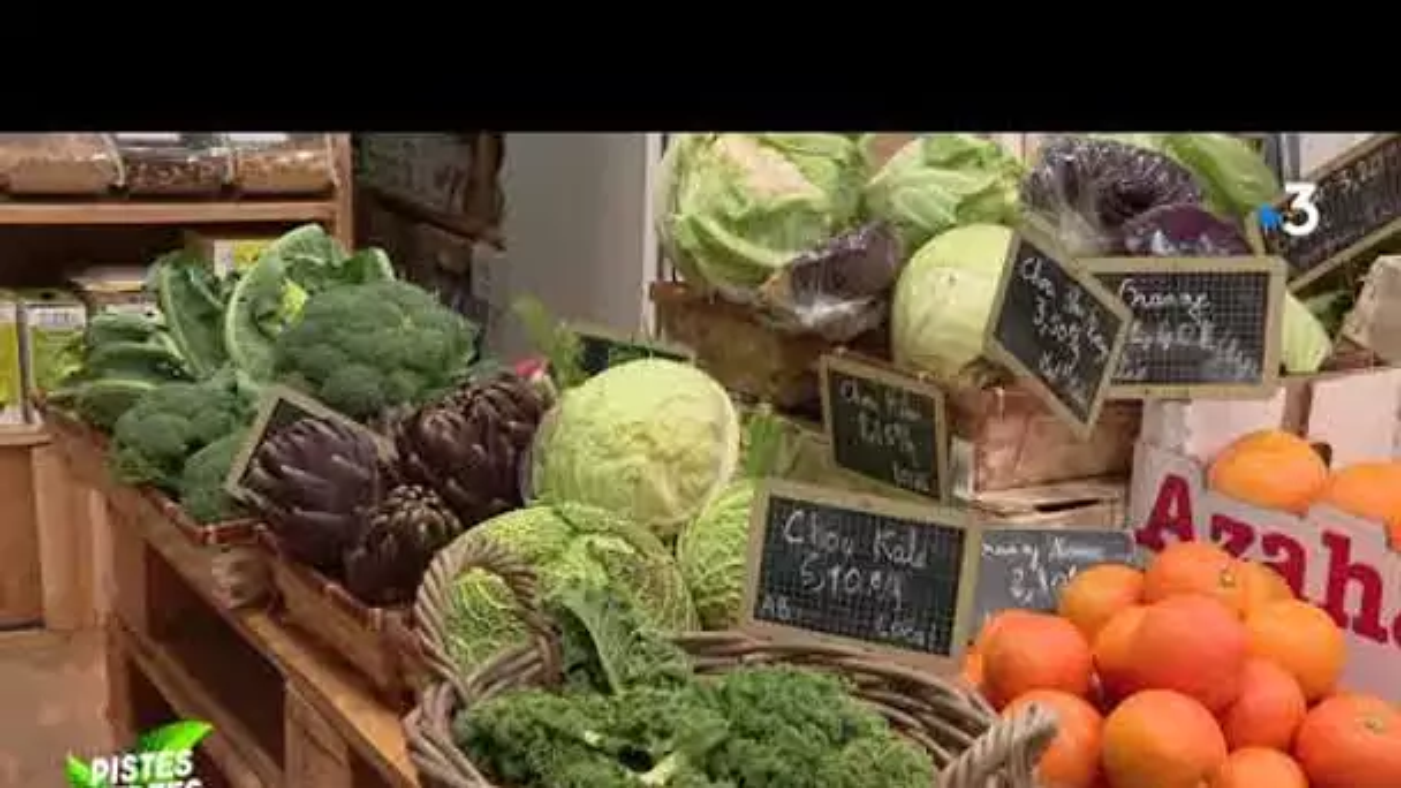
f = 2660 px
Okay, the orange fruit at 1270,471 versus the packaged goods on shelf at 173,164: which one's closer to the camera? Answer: the orange fruit
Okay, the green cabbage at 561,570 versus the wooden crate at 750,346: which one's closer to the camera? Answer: the green cabbage
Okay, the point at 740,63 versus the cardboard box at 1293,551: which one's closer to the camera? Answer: the point at 740,63
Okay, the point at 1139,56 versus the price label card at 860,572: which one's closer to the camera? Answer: the point at 1139,56
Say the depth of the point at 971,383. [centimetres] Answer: 210.3 cm
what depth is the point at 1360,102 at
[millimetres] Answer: 1177 mm
